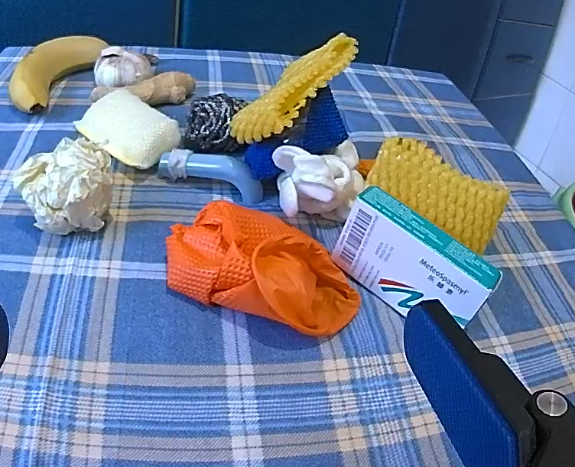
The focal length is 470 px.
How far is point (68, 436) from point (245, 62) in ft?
1.378

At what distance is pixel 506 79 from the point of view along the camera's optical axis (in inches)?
48.87

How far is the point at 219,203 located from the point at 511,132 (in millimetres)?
1472

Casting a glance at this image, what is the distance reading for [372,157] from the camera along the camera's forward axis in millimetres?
382

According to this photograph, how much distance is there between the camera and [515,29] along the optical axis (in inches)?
43.91

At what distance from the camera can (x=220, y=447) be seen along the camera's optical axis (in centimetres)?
19.0

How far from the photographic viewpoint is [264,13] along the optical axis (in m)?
0.719

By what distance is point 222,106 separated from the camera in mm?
330

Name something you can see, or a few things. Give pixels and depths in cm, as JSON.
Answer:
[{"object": "crumpled paper ball", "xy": [67, 196], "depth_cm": 23.7}, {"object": "white-and-teal medicine box", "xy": [417, 263], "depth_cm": 24.2}, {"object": "steel scourer", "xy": [214, 121], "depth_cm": 32.8}, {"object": "banana", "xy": [50, 76], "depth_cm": 37.4}, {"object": "blue plaid table", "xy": [145, 408], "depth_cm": 19.5}, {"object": "white glove", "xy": [317, 183], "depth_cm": 26.7}]

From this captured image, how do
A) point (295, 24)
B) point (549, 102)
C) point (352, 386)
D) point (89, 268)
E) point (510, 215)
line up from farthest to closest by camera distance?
point (549, 102)
point (295, 24)
point (510, 215)
point (89, 268)
point (352, 386)

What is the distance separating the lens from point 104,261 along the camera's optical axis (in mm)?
253

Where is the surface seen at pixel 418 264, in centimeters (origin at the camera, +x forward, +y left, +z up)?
(24.1, -6.9, -1.7)

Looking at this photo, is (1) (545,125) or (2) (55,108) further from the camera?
(1) (545,125)

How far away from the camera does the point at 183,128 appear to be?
0.368 meters

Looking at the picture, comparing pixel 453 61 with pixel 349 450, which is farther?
pixel 453 61

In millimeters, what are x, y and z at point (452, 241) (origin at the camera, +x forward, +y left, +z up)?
(239, -87, -6)

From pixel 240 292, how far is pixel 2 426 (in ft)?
0.425
